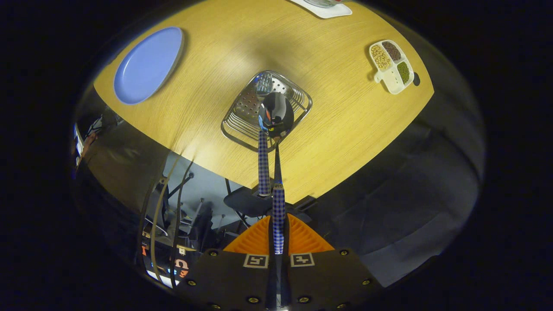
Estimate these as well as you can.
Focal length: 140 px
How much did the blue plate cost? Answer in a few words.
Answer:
Can't tell from the photo.
Which is closer to where the photo was taken from, the point at x=315, y=138 or the point at x=220, y=184? Tell me briefly.
Answer:
I'd say the point at x=315, y=138.
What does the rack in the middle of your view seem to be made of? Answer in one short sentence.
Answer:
It seems to be made of metal wire.
Looking at this photo, what's the depth of the tabletop @ x=336, y=129? Tell me briefly.
Answer:
Approximately 29.8 cm.
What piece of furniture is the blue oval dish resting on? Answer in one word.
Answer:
Table
Is the spot @ x=278, y=216 more in the foreground than the point at x=221, y=198?
Answer:
yes
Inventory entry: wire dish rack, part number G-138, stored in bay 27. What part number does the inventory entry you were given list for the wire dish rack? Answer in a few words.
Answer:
G-138
